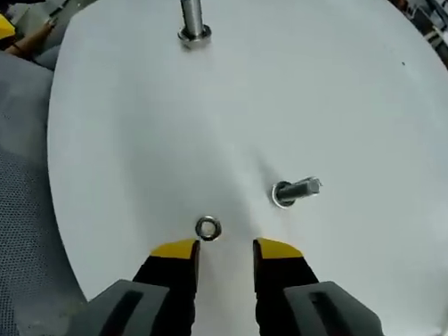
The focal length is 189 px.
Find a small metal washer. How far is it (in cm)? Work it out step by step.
Location: (206, 228)
Edges: (195, 228), (222, 228)
Apparent size = 222 - 195 = 27 px
Actual size ≈ 2.0 cm
Distance from the camera = focal length × actual size / apparent size = 189 × 2.0 / 27 = 14.0 cm
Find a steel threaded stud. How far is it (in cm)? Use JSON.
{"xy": [192, 17], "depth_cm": 14.9}
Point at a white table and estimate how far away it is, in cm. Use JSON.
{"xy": [348, 77], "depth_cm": 17.6}
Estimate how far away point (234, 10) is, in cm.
21.3
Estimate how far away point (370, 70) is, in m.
0.18
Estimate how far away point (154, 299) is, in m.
0.05
